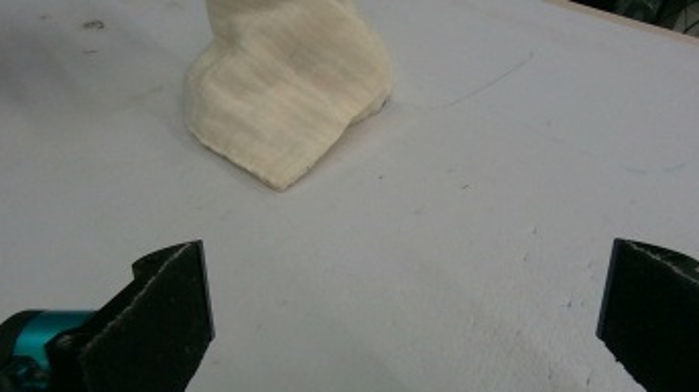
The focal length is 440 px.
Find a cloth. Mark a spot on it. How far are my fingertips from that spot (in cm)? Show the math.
Where the fingertips would meet: pixel (391, 269), depth ~ 11.2 cm
Cloth: pixel (283, 86), depth ~ 25.1 cm
Ahead = object depth - fingertip depth = 25.1 - 11.2 = 13.9 cm
Right of the fingertips ~ -5.1 cm
Down from the fingertips ~ -9.6 cm
Straight-line distance = sqrt(ahead**2 + right**2 + down**2) = sqrt(13.9**2 + (-5.1)**2 + (-9.6)**2) = 17.6 cm
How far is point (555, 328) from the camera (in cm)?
17.1
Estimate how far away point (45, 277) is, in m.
0.188
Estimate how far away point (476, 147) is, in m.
0.253
